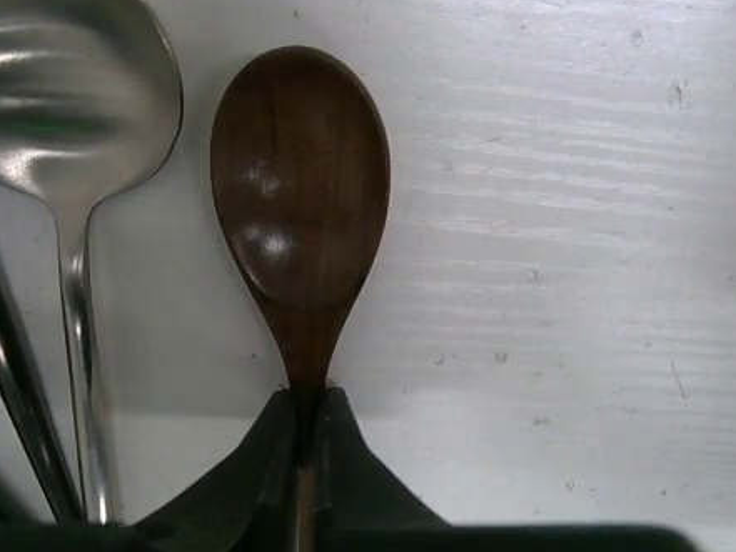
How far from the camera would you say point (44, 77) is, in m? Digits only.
0.105
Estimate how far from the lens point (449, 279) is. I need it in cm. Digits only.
13.8
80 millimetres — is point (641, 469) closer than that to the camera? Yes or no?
No.
